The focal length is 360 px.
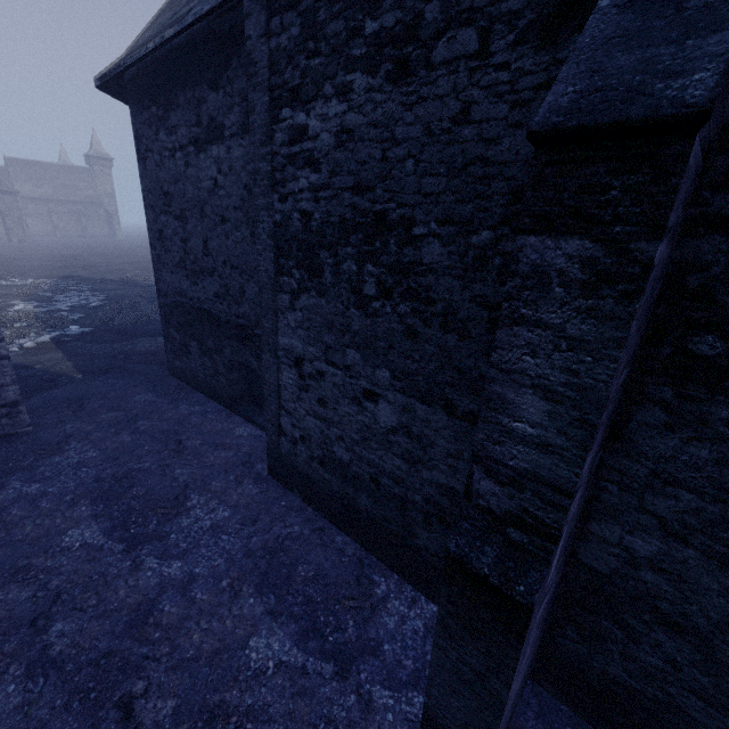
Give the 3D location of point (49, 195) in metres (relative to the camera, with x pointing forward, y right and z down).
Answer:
(66.50, -57.46, -30.86)

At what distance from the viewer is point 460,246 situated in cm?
323

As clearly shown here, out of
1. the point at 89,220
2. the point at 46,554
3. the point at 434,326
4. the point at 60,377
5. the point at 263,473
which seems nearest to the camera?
the point at 434,326

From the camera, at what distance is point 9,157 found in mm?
64062

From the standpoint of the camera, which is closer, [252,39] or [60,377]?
[252,39]

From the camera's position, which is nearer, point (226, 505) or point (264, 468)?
point (226, 505)

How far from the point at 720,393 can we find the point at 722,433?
27cm

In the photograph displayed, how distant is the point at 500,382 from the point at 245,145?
5.97m

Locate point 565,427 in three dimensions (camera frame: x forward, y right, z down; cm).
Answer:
(200, 110, 35)

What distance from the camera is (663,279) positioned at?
2.36m

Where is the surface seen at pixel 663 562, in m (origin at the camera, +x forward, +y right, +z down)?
(2.73, 2.24, 1.48)

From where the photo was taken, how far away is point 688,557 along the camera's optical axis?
2.61m

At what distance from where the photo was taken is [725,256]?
7.06ft

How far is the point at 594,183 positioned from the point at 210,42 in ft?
23.3

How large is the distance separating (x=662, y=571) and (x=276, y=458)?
522 centimetres

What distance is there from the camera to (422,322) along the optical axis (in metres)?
3.69

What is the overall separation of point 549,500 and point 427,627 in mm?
3106

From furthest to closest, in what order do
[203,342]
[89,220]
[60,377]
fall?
1. [89,220]
2. [60,377]
3. [203,342]

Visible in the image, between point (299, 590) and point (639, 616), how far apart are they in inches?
140

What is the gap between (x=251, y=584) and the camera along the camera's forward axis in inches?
182

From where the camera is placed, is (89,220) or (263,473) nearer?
(263,473)

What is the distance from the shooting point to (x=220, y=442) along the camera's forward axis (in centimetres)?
759

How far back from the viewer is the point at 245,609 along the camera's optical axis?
4320 millimetres
